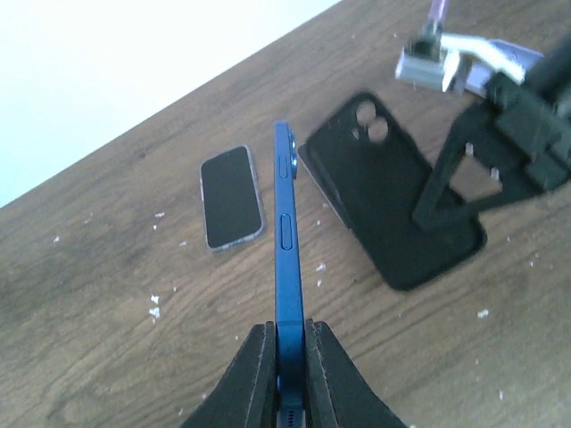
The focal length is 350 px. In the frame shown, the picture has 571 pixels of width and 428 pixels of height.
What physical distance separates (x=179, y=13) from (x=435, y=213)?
0.500m

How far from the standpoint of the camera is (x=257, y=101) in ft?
1.769

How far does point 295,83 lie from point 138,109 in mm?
282

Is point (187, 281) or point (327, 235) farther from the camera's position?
point (187, 281)

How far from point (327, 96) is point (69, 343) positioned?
0.457 metres

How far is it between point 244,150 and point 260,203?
0.310 feet

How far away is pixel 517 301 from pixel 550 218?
3.41 inches

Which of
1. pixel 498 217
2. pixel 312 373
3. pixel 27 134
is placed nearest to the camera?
pixel 312 373

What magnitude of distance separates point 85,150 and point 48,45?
18.0cm

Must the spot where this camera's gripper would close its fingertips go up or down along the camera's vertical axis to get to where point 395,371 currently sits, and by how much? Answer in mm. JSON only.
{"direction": "down", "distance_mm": 92}

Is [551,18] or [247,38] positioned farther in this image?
[247,38]

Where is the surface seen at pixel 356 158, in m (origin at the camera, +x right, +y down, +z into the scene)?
(0.052, -0.046, 0.271)

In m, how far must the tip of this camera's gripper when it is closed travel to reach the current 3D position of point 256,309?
0.269

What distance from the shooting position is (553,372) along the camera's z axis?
0.825ft

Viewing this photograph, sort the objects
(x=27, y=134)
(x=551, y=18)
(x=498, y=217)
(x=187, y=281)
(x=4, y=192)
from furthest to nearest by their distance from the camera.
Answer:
(x=4, y=192) → (x=27, y=134) → (x=551, y=18) → (x=187, y=281) → (x=498, y=217)

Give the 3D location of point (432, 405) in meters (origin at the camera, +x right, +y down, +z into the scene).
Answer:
(0.110, 0.144, 0.265)

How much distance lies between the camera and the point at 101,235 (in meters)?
0.494

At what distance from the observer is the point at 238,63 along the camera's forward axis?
615mm

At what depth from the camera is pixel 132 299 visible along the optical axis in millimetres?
414

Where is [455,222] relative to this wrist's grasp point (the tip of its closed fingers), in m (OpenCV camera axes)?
(0.114, -0.031, 0.144)

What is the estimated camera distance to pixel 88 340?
404 mm

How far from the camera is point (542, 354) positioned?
0.259 meters

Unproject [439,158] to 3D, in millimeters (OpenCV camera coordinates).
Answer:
(98, -38, 227)

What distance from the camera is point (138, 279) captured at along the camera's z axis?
1.402 feet

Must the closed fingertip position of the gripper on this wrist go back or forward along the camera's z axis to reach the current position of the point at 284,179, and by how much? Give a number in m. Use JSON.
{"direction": "forward", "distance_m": 0.025}

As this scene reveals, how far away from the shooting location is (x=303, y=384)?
0.079 meters

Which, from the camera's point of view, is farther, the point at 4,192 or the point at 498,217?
the point at 4,192
